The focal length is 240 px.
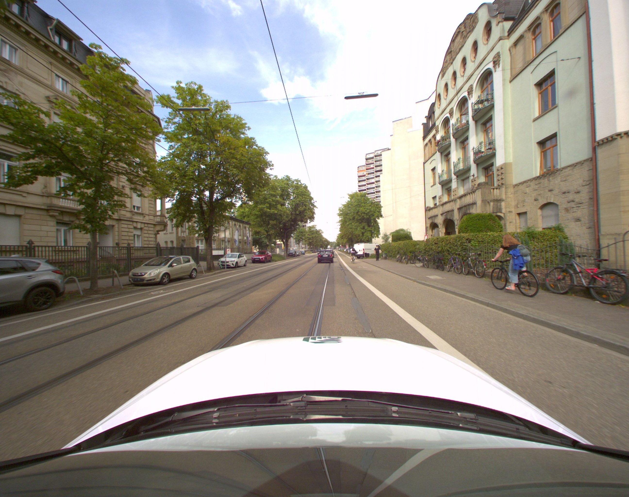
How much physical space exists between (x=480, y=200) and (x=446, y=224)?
847 centimetres

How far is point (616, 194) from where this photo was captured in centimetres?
993

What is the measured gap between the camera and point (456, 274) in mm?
11132

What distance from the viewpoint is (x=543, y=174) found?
13.5m

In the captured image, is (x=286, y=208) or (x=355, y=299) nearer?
(x=355, y=299)

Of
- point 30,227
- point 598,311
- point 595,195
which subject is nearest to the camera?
point 598,311

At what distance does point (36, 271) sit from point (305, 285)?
8.58m

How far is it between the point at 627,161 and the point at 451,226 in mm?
14210

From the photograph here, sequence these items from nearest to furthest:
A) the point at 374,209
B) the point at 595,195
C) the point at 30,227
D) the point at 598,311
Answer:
the point at 598,311
the point at 595,195
the point at 30,227
the point at 374,209

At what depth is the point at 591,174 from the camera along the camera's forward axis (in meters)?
11.0

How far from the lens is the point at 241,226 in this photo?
51302 mm

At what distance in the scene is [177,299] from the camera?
8.00 meters

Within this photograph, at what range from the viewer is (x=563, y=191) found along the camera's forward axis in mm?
12420

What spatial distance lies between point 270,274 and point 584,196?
667 inches

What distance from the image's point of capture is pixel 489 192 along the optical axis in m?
15.9

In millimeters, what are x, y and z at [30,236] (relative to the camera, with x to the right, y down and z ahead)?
(-18852, -719, 15371)

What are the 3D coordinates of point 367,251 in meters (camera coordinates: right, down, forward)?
(7.24, 0.61, 34.86)

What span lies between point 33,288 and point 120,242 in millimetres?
18211

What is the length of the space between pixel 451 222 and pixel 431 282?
16.8m

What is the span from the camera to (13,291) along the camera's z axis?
6528 mm

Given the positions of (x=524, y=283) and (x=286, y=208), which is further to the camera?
(x=286, y=208)

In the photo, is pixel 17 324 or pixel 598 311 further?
pixel 17 324

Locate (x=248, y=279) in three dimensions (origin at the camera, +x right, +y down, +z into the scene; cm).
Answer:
(-379, 173, 1272)
